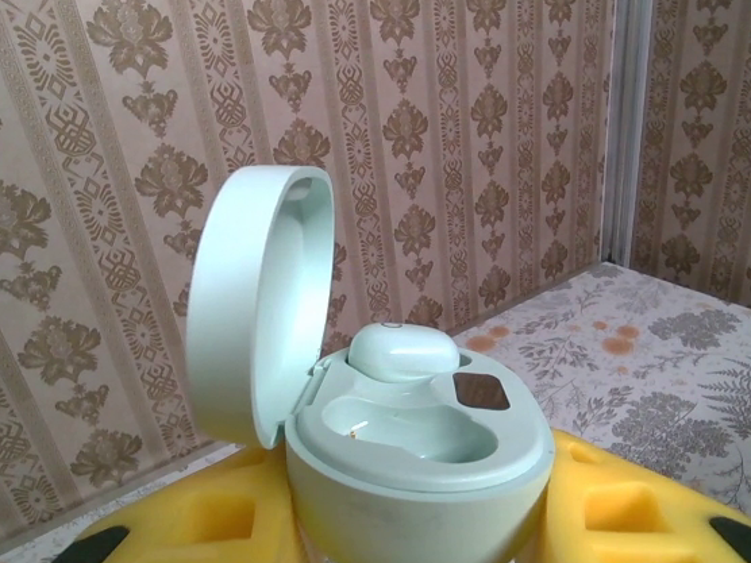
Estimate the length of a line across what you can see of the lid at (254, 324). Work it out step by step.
Physical size ≈ 4.0 cm
Edges: (237, 441), (278, 166)
Apparent size = √((278 − 237)² + (441 − 166)²) = 278 px
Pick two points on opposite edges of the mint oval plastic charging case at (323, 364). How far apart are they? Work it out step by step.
Physical size ≈ 6.0 cm
Edges: (202, 236), (509, 560)
Apparent size = √((509 − 202)² + (560 − 236)²) = 446 px
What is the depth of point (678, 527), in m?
0.06
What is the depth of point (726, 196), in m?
0.79
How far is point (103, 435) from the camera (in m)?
0.55
